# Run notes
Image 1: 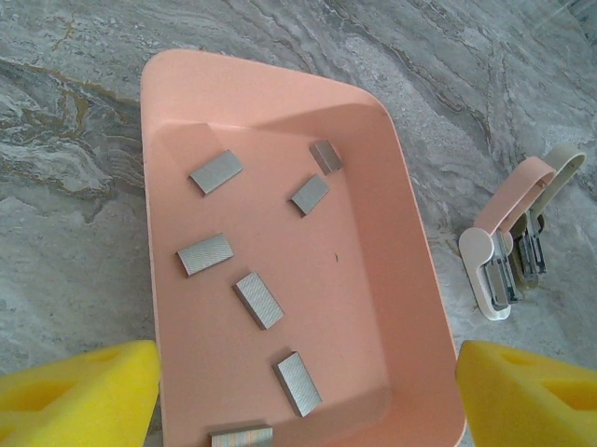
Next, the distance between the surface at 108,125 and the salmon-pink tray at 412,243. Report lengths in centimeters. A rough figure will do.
16
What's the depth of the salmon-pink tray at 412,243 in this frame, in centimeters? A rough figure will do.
19
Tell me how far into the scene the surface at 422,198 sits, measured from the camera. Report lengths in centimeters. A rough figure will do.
26
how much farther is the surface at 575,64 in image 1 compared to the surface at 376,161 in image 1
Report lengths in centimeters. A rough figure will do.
33
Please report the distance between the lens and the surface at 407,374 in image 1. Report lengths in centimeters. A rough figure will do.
19
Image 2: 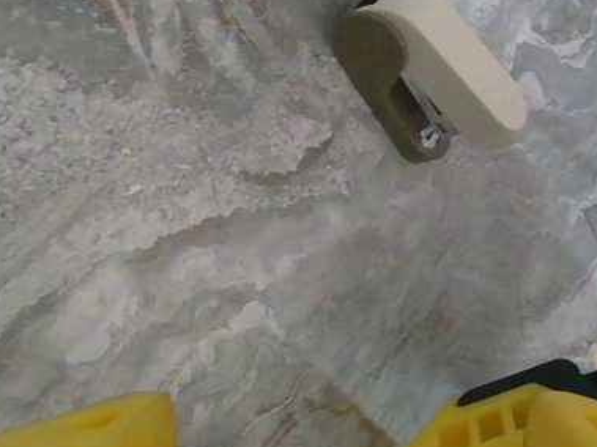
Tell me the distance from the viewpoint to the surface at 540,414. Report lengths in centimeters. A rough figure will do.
8
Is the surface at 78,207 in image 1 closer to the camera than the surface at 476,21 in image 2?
Yes
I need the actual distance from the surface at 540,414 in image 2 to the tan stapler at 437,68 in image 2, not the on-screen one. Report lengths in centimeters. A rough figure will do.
13
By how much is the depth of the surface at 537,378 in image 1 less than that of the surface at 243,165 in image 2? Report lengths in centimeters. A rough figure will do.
11
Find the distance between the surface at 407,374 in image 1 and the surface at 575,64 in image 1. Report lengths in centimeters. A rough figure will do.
59
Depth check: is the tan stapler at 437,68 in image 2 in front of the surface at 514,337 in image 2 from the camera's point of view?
Yes
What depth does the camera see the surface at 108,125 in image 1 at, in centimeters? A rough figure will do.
17
